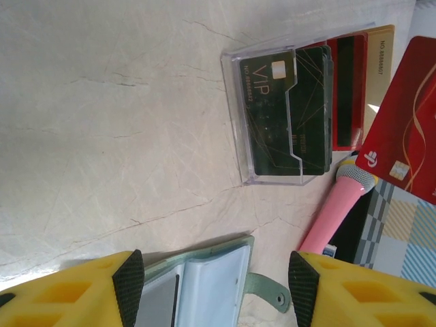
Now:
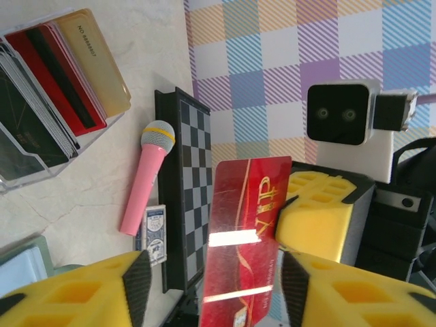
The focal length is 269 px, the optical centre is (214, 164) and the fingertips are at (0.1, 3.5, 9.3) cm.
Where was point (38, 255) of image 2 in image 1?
[248, 254]
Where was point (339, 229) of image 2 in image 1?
out of view
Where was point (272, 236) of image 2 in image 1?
out of view
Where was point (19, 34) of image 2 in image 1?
[334, 40]
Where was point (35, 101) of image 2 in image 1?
[327, 106]
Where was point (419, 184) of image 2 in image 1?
out of view
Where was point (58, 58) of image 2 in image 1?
[354, 70]
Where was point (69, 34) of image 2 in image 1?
[370, 48]
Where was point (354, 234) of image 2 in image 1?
out of view
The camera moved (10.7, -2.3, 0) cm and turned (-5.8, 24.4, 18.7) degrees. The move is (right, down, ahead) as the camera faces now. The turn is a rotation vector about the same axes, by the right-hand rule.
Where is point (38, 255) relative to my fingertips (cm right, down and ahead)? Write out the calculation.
In image 1: (248, 254)
Lens distortion: small
With the camera's turn undone = (248, 254) rotated by (5.8, -24.4, -18.7) degrees = (157, 229)
Disparity in x = 157 - 38 = 119 px
Pixels from centre = 157 - 214 = -57 px
Depth = (focal length · move right - pixels from centre · move ahead) / disparity = (269 · 10.7 - (-57) · 0) / 119 = (2878.3 - 0) / 119 = 2878.3 / 119 = 24.2 cm
Right of the camera ≈ -16.1 cm
Down from the camera ≈ 8.4 cm
From the fingertips = (right, down, depth) - fingertips = (-16.1, 8.4, 24.2) - (0.1, 3.5, 9.3) = (-16.2, 4.9, 14.9) cm
Between the fingers? no
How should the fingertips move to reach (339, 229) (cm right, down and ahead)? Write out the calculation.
In image 1: out of view, so can't triangulate
Estimated depth ≈ 12.6 cm
Right of the camera = (x - centre x) · depth / focal length = (339 - 214) · 12.6 / 269 = 5.9 cm
Down from the camera = (y - centre y) · depth / focal length = (229 - 164) · 12.6 / 269 = 3.0 cm
From the fingertips = (right, down, depth) - fingertips = (5.9, 3.0, 12.6) - (0.1, 3.5, 9.3) = (5.8, -0.5, 3.3) cm
Between the fingers? no
